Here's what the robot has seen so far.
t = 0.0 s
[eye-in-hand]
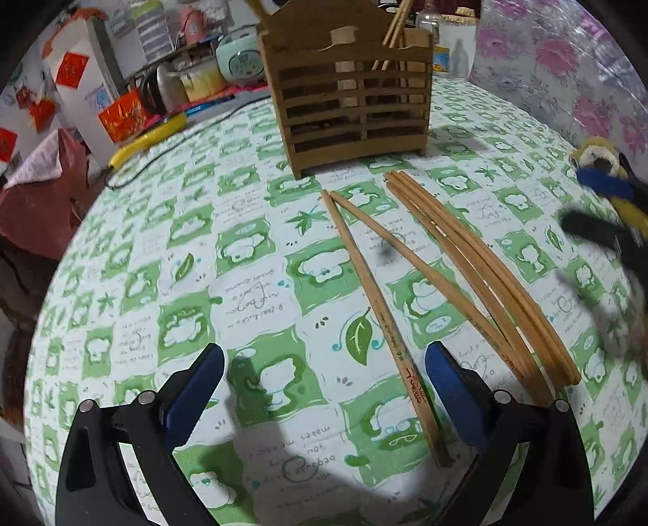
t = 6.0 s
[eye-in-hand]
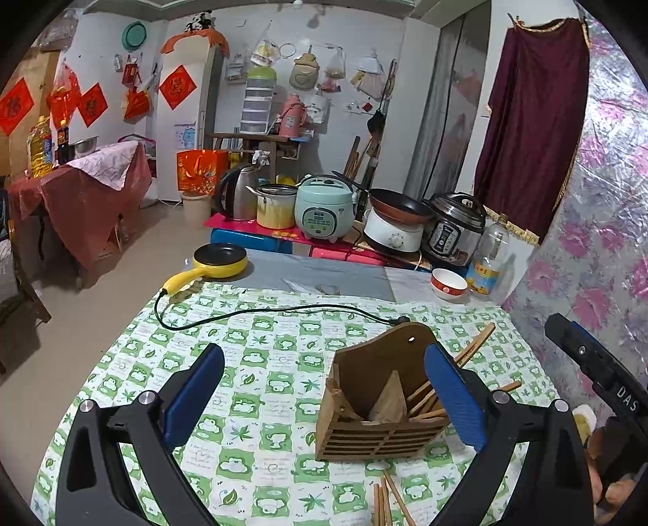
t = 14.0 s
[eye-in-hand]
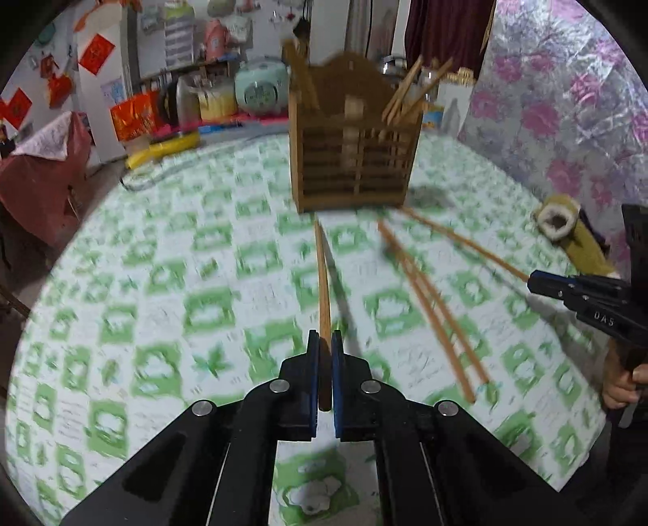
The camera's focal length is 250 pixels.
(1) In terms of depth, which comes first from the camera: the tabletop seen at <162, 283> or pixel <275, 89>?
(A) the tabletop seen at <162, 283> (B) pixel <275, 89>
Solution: A
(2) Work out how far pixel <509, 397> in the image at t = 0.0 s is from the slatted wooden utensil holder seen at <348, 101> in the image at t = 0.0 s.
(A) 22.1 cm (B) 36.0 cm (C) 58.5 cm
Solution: A
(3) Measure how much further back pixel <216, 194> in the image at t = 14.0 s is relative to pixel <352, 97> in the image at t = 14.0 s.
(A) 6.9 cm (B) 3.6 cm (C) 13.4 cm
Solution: A
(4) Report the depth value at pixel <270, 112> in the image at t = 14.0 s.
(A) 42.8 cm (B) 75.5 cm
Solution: B
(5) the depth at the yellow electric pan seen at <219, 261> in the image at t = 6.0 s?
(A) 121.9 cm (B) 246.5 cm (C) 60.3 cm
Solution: C
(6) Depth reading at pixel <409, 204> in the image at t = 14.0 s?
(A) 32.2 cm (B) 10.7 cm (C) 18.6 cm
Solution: A
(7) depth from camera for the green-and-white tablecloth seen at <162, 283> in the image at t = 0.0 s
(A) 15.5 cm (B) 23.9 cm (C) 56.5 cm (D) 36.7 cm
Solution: A
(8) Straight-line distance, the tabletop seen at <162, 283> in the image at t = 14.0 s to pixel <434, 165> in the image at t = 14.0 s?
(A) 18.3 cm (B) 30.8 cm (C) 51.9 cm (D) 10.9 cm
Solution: C
